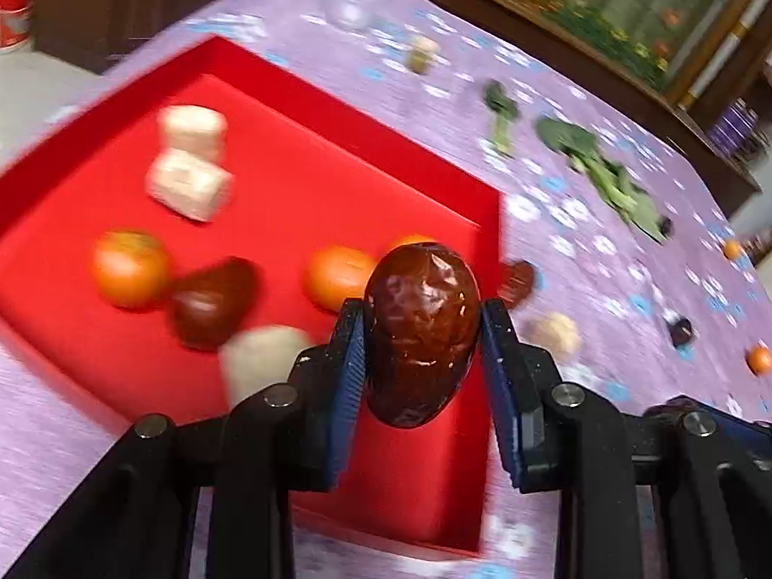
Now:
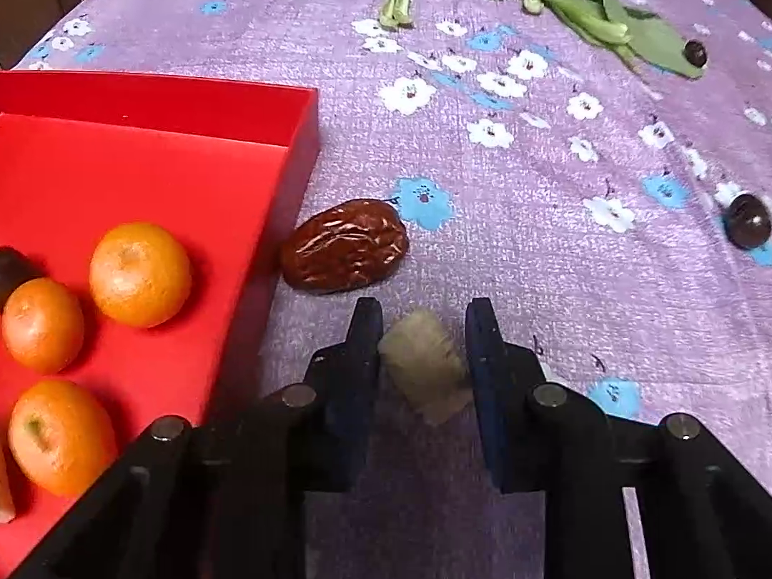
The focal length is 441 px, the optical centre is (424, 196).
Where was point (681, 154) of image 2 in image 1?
[651, 288]
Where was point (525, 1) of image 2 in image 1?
[572, 159]
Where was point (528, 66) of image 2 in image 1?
[577, 209]
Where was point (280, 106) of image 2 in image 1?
[478, 194]
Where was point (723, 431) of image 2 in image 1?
hidden
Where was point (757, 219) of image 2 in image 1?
[687, 331]
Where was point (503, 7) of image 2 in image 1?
[559, 159]
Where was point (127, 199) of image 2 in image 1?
[369, 212]
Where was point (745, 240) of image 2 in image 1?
[678, 341]
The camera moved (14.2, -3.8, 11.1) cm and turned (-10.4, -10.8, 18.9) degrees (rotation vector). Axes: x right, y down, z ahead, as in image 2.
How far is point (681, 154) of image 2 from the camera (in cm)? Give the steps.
Match in image 1: (651, 288)
Lens distortion: too large to triangulate
Depth ≈ 21.8 cm
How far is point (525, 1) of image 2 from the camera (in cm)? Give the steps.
Match in image 1: (572, 159)
Lens distortion: too large to triangulate
Depth ≈ 31.7 cm
